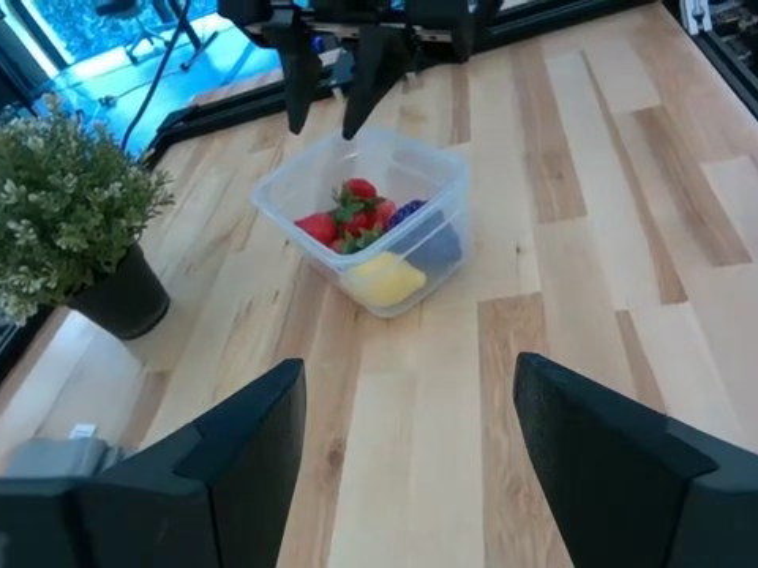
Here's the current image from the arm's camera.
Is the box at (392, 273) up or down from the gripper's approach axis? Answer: down
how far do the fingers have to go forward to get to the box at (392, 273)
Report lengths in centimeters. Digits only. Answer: 25.0
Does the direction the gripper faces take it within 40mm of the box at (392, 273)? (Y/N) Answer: N
